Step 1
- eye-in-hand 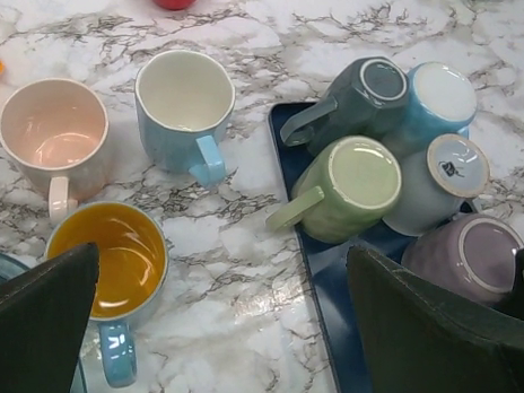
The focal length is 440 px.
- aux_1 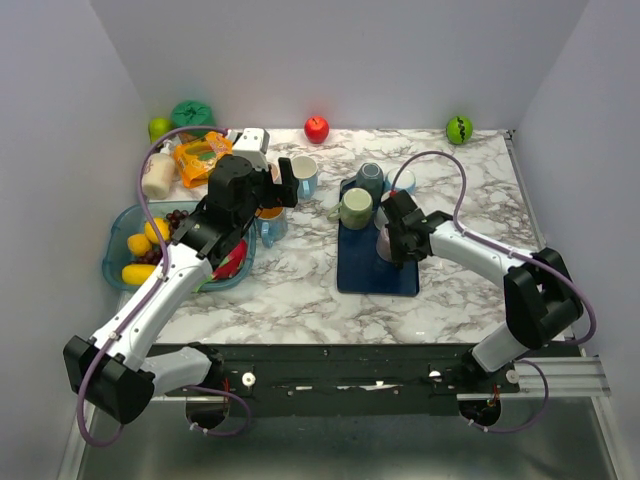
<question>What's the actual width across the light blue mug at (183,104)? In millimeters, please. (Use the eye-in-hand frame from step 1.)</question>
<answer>73</answer>
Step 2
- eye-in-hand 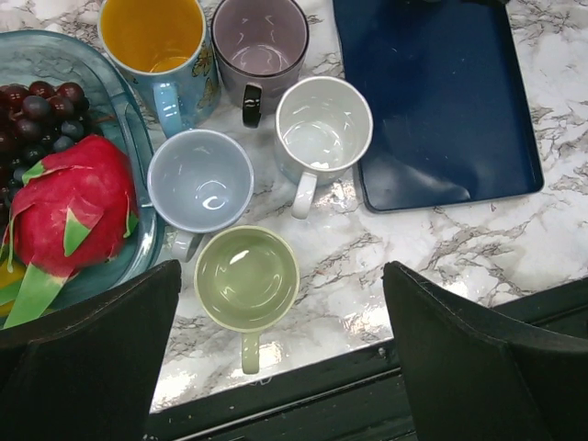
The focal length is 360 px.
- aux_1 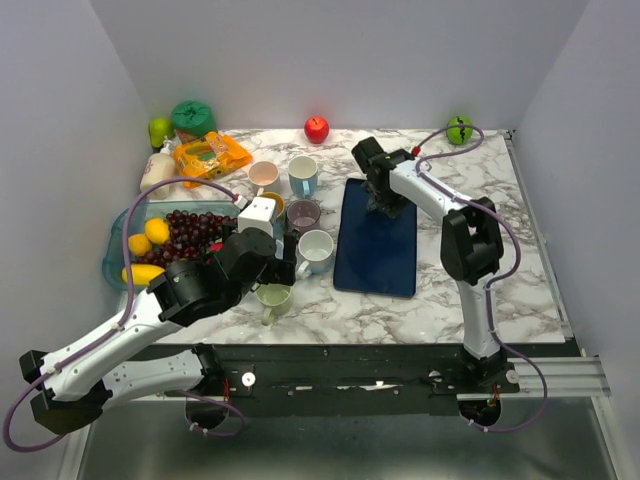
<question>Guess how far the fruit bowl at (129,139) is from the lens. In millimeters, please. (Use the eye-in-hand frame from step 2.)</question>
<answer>301</answer>
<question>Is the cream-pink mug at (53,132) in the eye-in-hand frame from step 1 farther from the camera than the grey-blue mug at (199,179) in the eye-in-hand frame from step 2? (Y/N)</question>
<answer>Y</answer>
